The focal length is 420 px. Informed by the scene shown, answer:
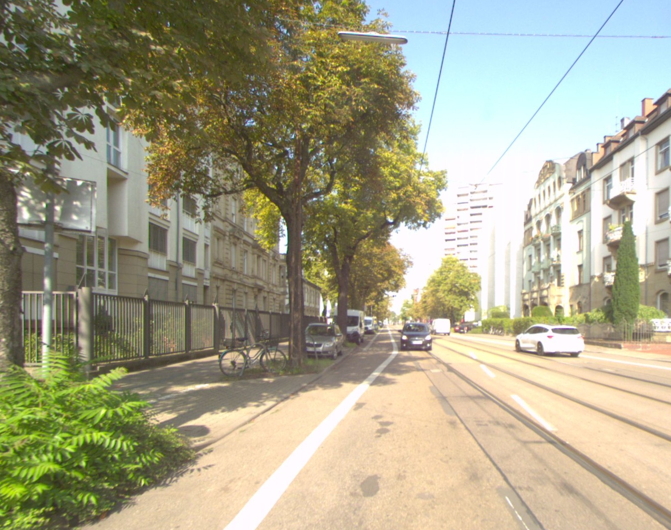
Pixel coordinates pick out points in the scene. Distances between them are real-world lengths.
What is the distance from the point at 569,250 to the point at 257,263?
3172 cm

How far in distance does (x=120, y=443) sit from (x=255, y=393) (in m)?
5.82

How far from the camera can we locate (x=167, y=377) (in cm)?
1204

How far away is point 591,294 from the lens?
3439cm

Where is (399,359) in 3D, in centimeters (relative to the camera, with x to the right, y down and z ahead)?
(274, 395, 1699)

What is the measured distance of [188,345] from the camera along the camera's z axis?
15859 millimetres

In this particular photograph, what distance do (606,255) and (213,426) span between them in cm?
3662

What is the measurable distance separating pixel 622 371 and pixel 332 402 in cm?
970

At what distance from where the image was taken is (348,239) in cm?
2382

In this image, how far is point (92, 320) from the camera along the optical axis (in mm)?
11335

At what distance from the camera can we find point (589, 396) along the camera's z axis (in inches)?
300

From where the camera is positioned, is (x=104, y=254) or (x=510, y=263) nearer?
(x=104, y=254)

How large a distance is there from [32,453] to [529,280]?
57.0 m

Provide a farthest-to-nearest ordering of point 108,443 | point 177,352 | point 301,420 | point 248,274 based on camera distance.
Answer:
point 248,274 → point 177,352 → point 301,420 → point 108,443

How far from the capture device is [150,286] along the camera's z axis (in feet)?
83.0

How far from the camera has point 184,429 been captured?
6.80 m

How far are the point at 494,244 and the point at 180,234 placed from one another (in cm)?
6143

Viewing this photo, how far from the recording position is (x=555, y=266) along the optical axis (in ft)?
141

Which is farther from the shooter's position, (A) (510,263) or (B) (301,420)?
(A) (510,263)

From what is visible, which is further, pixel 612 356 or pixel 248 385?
pixel 612 356

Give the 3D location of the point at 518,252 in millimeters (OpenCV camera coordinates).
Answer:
(28524, -2197, 61221)

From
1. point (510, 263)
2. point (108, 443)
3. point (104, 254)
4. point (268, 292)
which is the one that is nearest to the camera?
point (108, 443)

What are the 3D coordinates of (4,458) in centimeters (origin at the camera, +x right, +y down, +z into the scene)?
(-238, 145, 348)
